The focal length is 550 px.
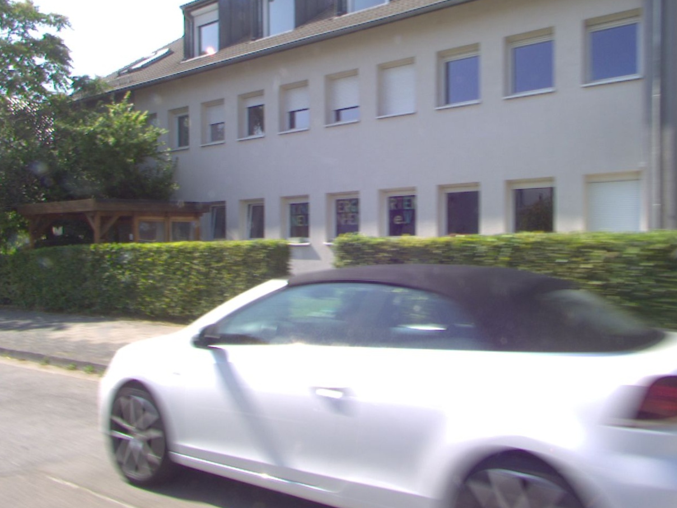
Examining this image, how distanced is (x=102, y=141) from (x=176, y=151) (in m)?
3.18

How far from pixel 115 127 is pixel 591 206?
13.0 meters

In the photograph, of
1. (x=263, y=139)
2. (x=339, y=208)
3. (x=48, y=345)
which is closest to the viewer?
(x=48, y=345)

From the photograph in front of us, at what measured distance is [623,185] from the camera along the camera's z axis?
10.5 meters

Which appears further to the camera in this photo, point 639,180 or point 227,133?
point 227,133

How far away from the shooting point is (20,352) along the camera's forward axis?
8.64 meters

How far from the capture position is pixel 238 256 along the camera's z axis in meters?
9.68

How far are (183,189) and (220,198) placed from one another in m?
1.69

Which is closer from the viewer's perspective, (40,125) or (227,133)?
(40,125)

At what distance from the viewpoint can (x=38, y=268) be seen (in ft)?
44.2

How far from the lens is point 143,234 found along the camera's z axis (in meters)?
14.3

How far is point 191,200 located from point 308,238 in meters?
4.31

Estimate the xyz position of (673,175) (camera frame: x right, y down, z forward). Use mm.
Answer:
(6103, -1376, 9573)

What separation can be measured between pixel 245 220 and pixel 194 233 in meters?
2.10

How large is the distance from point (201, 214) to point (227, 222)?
4.14ft

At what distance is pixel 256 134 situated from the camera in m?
17.4

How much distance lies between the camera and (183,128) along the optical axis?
752 inches

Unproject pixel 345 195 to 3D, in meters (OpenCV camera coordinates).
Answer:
(0.21, -1.52, 14.66)

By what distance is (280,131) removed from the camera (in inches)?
621

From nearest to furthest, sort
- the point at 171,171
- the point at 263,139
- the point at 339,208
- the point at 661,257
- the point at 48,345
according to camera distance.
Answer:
the point at 661,257 → the point at 48,345 → the point at 339,208 → the point at 263,139 → the point at 171,171

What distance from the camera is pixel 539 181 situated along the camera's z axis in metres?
11.5

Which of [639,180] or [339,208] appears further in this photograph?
[339,208]

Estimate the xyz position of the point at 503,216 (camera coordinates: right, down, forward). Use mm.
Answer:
(3613, -787, 11799)
